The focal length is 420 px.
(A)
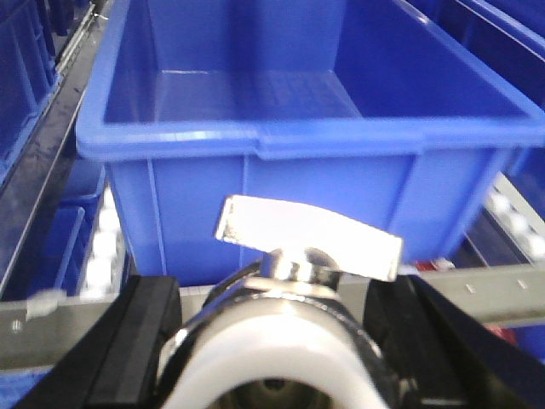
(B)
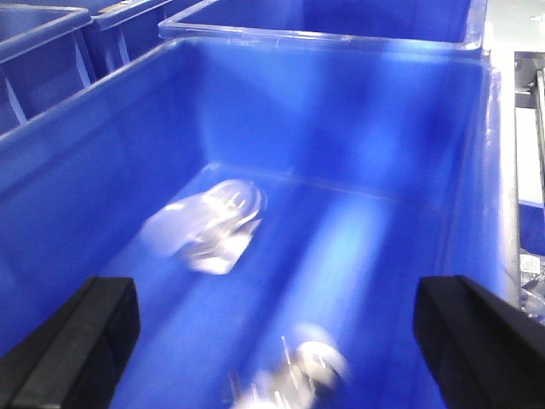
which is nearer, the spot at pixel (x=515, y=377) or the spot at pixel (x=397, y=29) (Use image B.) spot at pixel (x=515, y=377)
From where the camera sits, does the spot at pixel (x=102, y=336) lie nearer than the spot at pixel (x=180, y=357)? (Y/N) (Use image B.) Y
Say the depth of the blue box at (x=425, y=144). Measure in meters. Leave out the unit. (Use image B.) 0.398
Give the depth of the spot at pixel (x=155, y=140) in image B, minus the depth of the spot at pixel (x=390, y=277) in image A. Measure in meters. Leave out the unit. 0.308
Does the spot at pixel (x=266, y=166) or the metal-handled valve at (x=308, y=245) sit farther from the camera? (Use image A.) spot at pixel (x=266, y=166)
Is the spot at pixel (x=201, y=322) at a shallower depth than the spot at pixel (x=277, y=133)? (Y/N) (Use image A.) Y
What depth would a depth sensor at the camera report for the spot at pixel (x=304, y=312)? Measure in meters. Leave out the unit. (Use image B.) 0.348
